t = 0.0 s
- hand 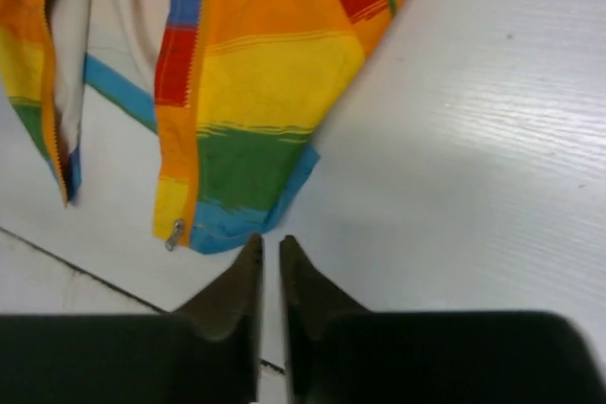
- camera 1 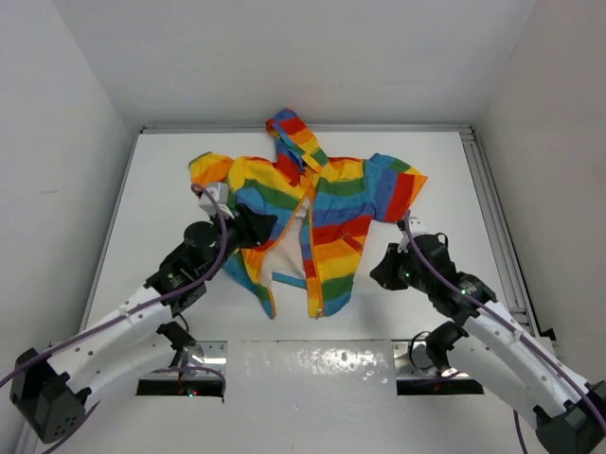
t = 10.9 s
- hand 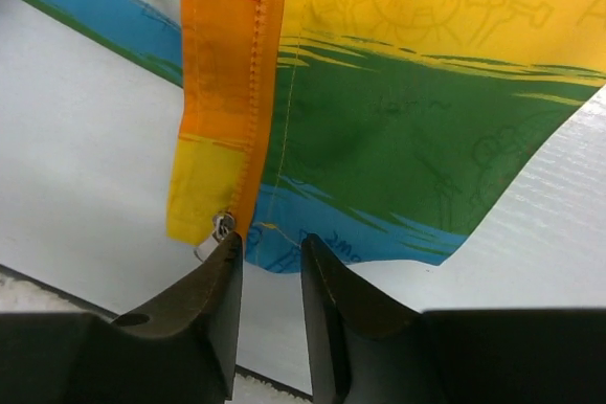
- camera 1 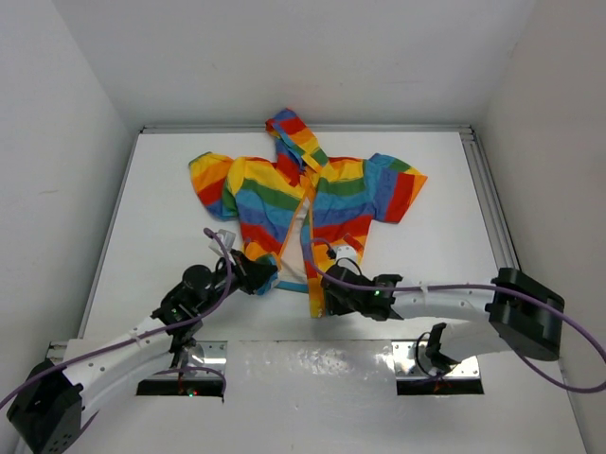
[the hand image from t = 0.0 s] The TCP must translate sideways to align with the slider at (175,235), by 73 mm left.
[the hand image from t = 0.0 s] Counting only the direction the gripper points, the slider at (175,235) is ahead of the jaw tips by 93 mm.
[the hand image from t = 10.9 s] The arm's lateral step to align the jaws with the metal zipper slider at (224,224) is 20 mm left.
